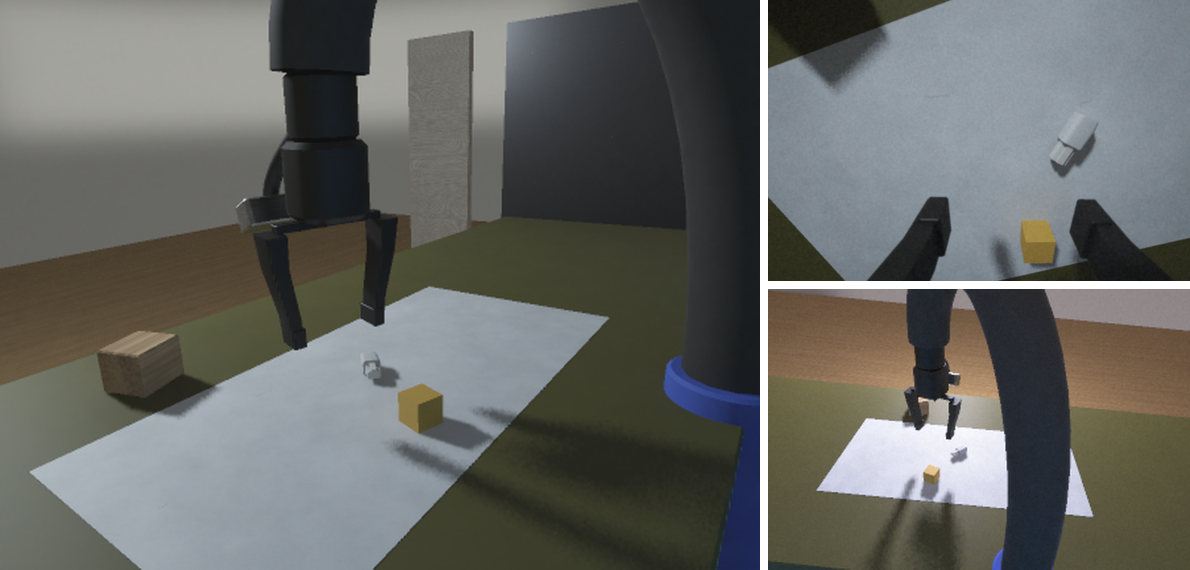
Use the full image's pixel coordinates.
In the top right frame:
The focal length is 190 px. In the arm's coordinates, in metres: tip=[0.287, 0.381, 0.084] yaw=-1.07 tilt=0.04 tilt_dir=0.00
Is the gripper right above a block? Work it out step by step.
Block: at (1037, 242)
Spot straight below the gripper: (1003, 162)
Error right in the picture ≈ 0.026 m
Error up in the picture ≈ -0.058 m
Picture right, in the arm's axes = (cos(yaw), sin(yaw)) = (cos(-1.07), sin(-1.07)) = (0.480, -0.877)
Picture up, in the arm's axes = (-sin(yaw), cos(yaw)) = (0.877, 0.480)
Move = error right * picture right + error up * picture up = 0.026 * (0.480, -0.877) + (-0.058) * (0.877, 0.480) = (-0.038, -0.051) m
Target = tip + move = (0.287, 0.381) + (-0.038, -0.051) = (0.249, 0.330) m
Distance to move = sqrt((-0.038)^2 + (-0.051)^2) = 0.064 m
Lined up (within 0.02 m)? 0.064 >= 0.02, so no
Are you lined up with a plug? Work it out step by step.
Plug: at (1073, 137)
Spot straight below the gripper: (1003, 162)
Error right in the picture ≈ 0.044 m
Error up in the picture ≈ 0.026 m
Picture right, in the arm's axes = (cos(yaw), sin(yaw)) = (cos(-1.07), sin(-1.07)) = (0.480, -0.877)
Picture up, in the arm's axes = (-sin(yaw), cos(yaw)) = (0.877, 0.480)
Move = error right * picture right + error up * picture up = 0.044 * (0.480, -0.877) + 0.026 * (0.877, 0.480) = (0.044, -0.026) m
Target = tip + move = (0.287, 0.381) + (0.044, -0.026) = (0.331, 0.355) m
Distance to move = sqrt(0.044^2 + (-0.026)^2) = 0.051 m
Lined up (within 0.02 m)? 0.051 >= 0.02, so no
